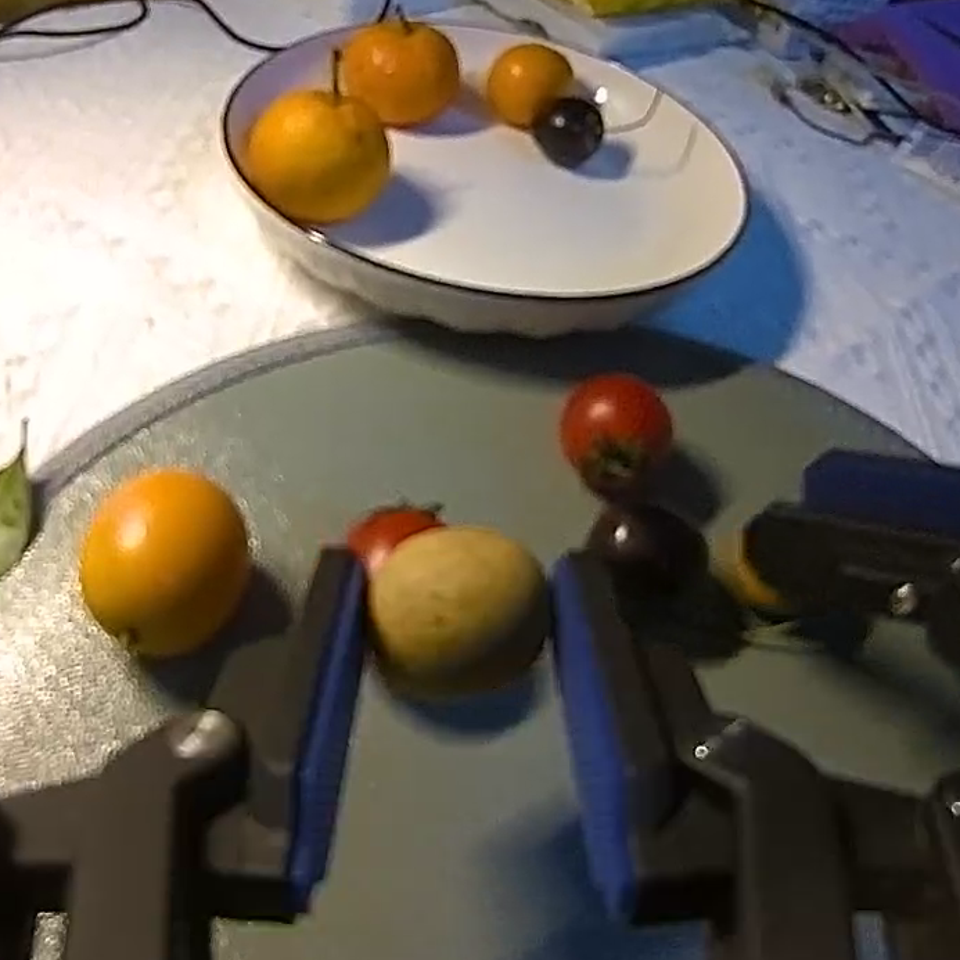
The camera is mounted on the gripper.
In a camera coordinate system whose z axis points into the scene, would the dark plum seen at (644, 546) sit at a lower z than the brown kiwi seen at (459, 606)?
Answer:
no
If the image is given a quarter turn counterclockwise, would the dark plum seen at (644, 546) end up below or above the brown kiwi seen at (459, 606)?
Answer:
above
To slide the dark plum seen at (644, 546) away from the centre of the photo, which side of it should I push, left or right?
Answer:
left
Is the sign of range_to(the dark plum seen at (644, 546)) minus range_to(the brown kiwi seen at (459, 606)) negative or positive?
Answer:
positive
